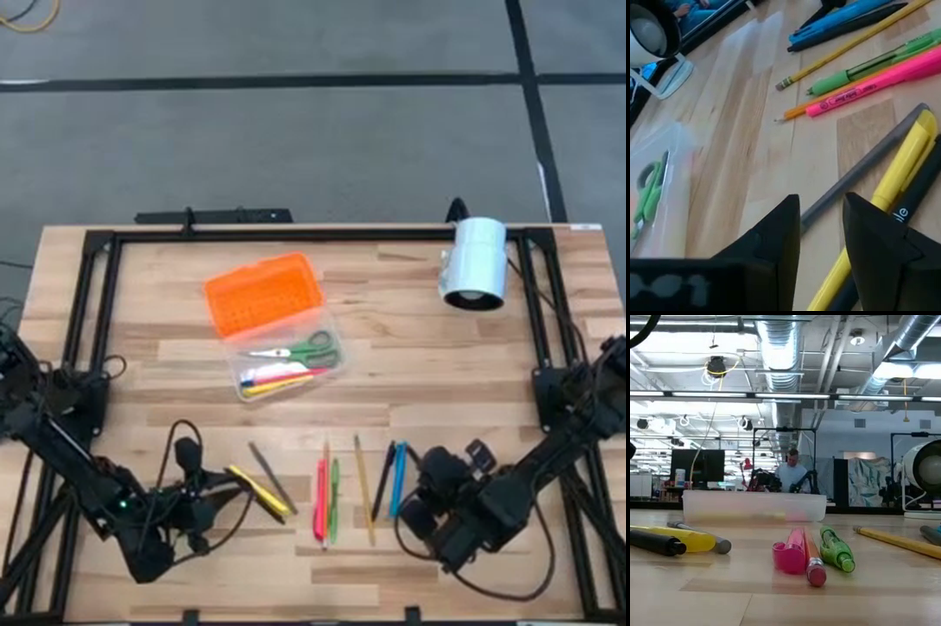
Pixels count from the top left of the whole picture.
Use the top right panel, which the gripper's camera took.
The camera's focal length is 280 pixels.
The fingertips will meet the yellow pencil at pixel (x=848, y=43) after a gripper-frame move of 39 mm to the right, 68 mm up and 201 mm forward.
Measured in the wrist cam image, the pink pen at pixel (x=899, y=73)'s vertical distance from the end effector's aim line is 44 mm up.
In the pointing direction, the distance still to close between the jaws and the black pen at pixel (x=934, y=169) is 42 mm.
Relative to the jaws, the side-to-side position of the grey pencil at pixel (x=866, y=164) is 34 mm to the right.
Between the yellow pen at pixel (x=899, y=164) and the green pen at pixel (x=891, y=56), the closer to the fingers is the yellow pen.
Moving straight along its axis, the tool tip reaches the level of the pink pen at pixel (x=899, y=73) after 116 mm.
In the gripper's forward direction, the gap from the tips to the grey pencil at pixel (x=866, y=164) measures 72 mm.
